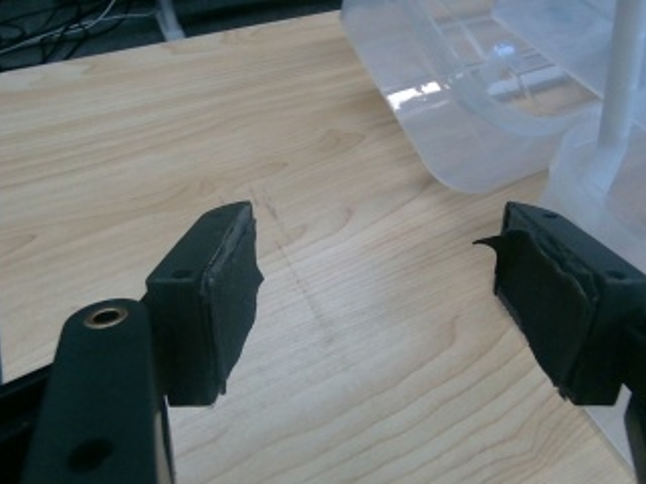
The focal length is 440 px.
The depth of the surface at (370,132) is 34cm.
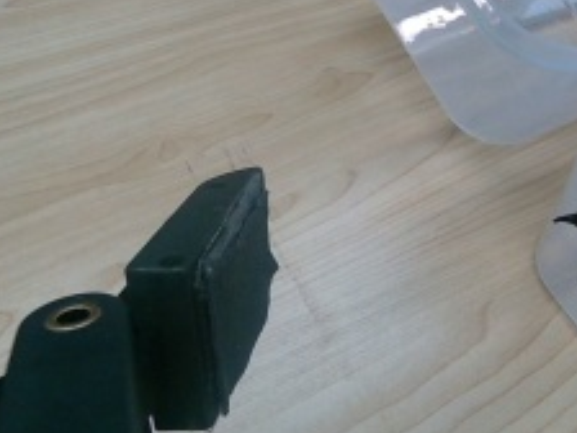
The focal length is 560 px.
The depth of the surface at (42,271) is 27cm.
